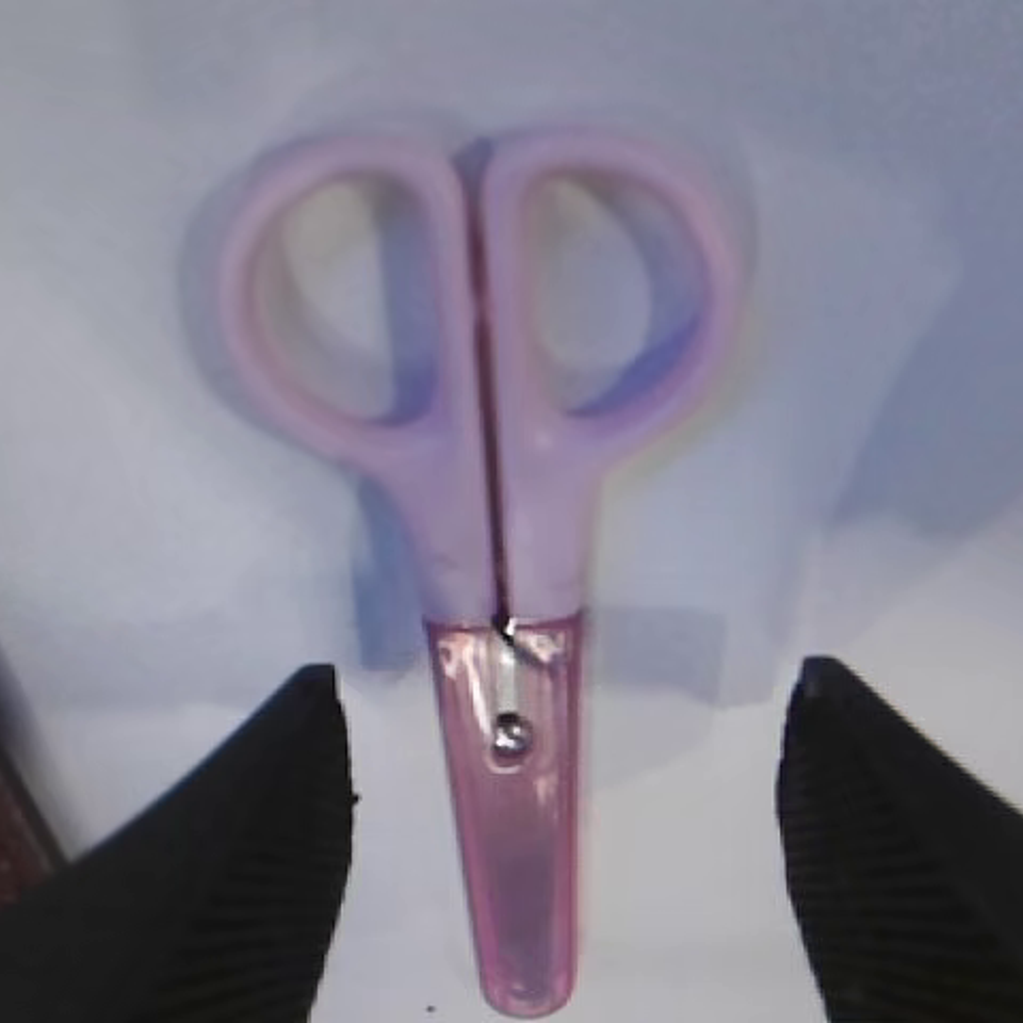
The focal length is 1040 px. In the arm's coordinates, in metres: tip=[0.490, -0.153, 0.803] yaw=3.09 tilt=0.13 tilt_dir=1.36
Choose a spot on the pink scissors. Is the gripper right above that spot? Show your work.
Pink scissors: at (499, 642)
Spot straight below the gripper: (560, 657)
Error right in the picture ≈ -0.007 m
Error up in the picture ≈ 0.003 m
Picture right, in the arm's axes = (cos(yaw), sin(yaw)) = (cos(3.09), sin(3.09)) = (-0.999, 0.052)
Picture up, in the arm's axes = (-sin(yaw), cos(yaw)) = (-0.052, -0.999)
Move = error right × picture right + error up × picture up = -0.007 × (-0.999, 0.052) + 0.003 × (-0.052, -0.999) = (0.007, -0.003) m
Target = tip + move = (0.490, -0.153) + (0.007, -0.003) = (0.497, -0.156) m
Length of the move = √(0.007² + (-0.003)²) = 0.008 m
Lined up (within 0.02 m)? 0.008 < 0.02, so yes
